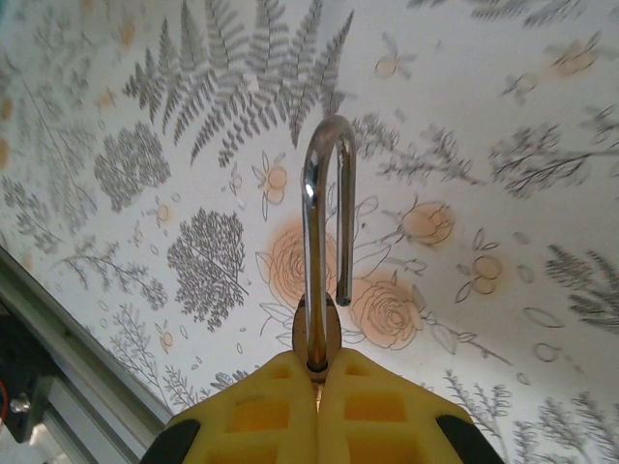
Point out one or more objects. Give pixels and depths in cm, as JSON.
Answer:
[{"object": "padlock", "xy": [315, 333], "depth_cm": 8.7}]

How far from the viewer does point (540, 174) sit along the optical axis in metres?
0.124

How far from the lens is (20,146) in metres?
0.307

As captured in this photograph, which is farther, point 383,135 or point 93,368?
point 93,368

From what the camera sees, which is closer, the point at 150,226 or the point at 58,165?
the point at 150,226

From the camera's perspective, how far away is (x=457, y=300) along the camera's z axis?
137 mm

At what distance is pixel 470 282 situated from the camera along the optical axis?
5.30 inches

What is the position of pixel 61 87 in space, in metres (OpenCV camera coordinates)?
(-0.186, -0.107, 0.277)

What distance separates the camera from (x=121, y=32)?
24.1cm

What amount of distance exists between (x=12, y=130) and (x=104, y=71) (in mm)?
135

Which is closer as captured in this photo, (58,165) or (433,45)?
(433,45)

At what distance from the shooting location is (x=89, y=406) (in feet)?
0.832

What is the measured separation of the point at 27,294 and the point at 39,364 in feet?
0.197

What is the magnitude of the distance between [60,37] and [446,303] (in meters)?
0.324

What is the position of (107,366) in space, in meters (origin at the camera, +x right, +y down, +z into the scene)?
(-0.133, 0.088, 0.243)

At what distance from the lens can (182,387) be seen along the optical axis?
0.679 feet

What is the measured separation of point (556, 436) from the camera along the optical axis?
12.1cm

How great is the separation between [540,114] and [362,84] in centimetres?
6.8
